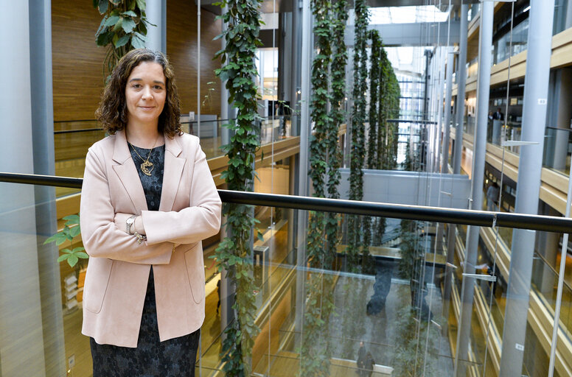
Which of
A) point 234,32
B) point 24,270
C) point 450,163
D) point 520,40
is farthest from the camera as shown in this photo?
point 450,163

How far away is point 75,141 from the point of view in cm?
664

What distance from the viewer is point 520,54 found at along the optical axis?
5.17 m

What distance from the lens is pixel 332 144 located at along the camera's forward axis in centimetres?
897

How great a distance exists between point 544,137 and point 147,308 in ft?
16.1

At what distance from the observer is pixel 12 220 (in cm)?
266

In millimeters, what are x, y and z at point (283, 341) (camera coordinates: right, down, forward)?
(-12, 720, 2283)

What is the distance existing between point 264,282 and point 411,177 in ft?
29.4

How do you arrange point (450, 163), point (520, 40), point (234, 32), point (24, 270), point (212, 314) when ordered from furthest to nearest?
point (450, 163), point (520, 40), point (234, 32), point (24, 270), point (212, 314)

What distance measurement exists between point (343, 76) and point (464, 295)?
7559 millimetres

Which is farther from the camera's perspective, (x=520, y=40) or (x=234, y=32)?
(x=520, y=40)

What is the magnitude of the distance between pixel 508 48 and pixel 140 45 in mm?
4141

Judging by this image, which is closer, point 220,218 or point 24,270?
point 220,218

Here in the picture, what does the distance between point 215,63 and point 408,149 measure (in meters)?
8.05

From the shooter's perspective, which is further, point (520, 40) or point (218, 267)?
point (520, 40)

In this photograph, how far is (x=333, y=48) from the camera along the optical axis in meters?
9.85

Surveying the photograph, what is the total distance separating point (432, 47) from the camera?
360 inches

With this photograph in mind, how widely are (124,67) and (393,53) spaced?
31.7 ft

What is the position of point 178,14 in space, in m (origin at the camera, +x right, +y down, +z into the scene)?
(-3.15, -5.12, 14.25)

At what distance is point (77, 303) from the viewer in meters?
2.38

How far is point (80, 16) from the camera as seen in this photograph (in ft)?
35.7

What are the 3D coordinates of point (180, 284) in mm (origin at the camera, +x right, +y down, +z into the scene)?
(-341, 313, 1576)

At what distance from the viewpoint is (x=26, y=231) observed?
269 centimetres
